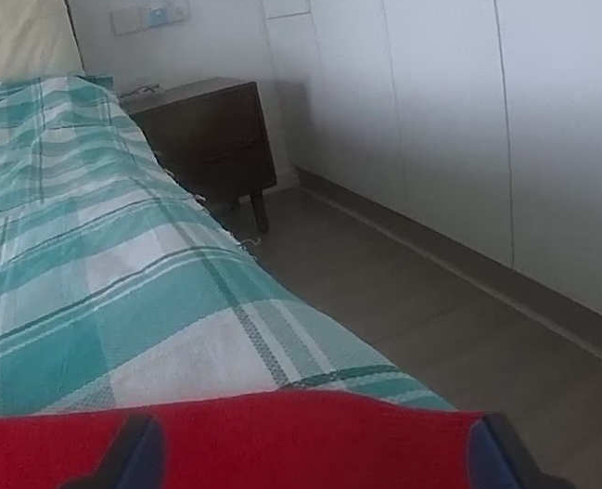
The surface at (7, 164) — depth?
1.07 m
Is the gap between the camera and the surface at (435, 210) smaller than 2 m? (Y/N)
Y
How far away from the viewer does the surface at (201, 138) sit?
1.58 m
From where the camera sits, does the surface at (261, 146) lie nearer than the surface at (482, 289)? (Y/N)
N
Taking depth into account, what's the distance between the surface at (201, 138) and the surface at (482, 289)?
0.87 m
